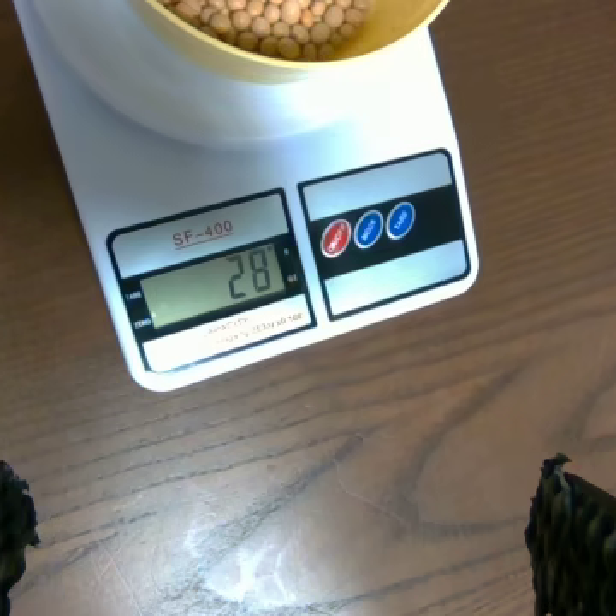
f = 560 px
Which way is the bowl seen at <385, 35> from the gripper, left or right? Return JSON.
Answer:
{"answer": "right"}
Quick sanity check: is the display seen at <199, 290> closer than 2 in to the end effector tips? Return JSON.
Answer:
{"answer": false}
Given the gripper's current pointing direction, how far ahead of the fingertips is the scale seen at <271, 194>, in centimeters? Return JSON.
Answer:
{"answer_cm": 13.6}
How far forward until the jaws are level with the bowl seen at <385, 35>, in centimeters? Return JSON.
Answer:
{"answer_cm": 11.3}
